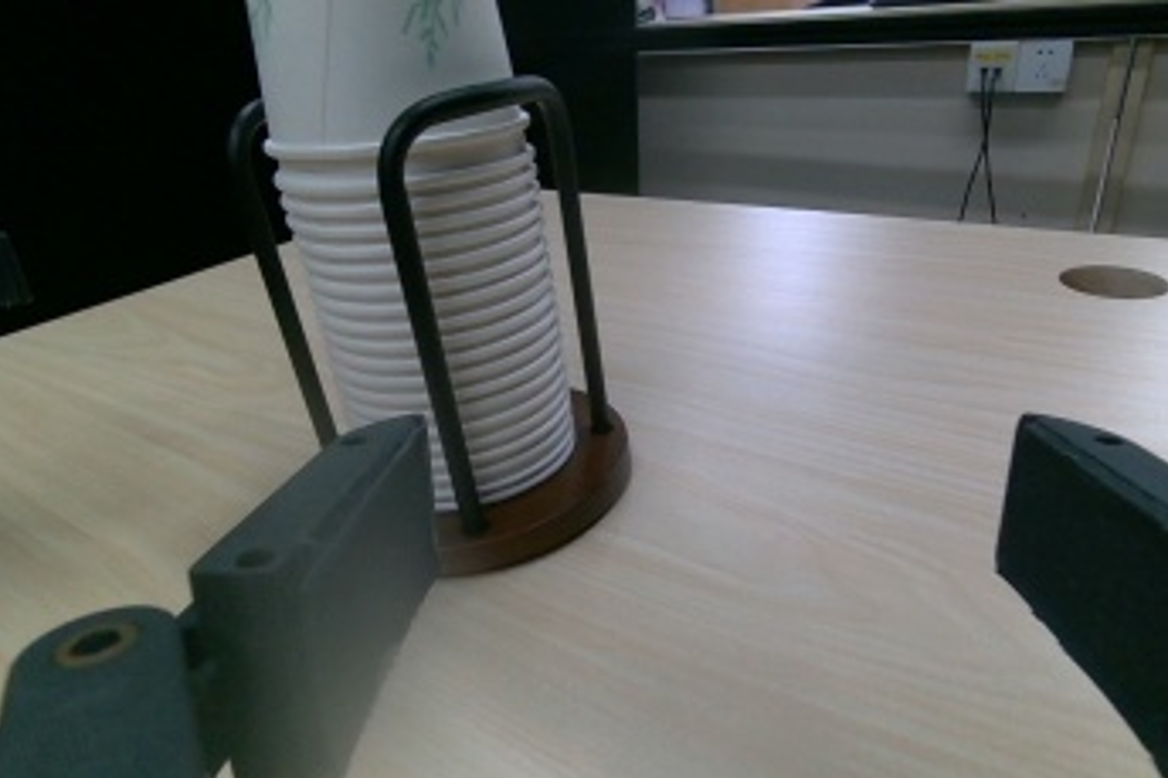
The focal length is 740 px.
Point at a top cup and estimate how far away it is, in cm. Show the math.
Position in the image: (358, 59)
Endpoints: (259, 73), (511, 73)
Size in the image = 511 − 259 = 252 px
Physical size ≈ 6.2 cm
Distance from the camera = focal length × physical size / size in the image = 740 × 6.2 / 252 = 18.2 cm
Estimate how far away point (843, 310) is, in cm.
36.7
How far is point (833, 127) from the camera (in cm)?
152.1
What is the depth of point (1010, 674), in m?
0.172
